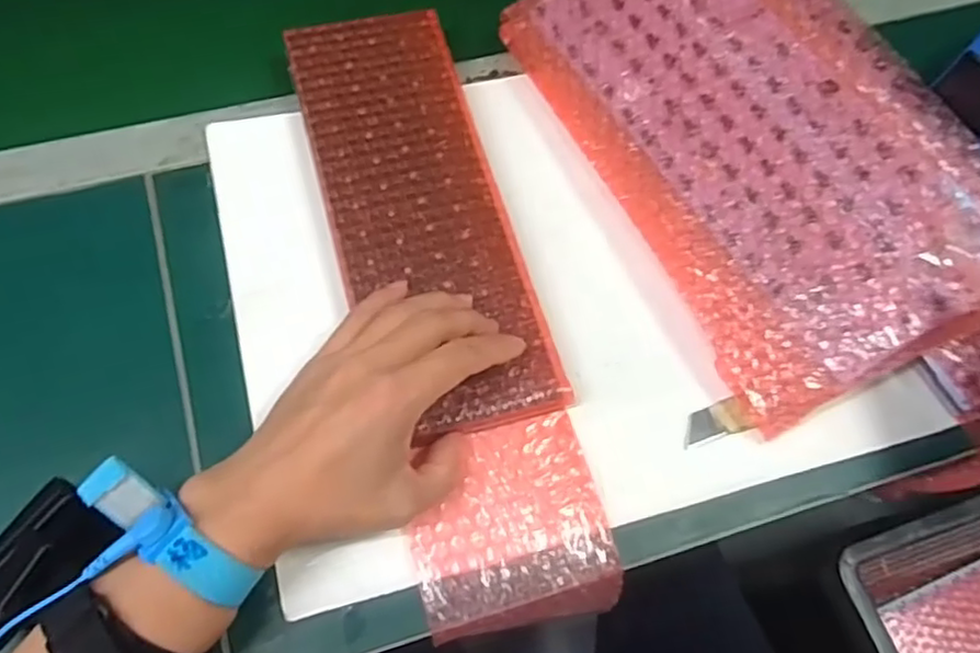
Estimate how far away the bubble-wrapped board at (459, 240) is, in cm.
39.2
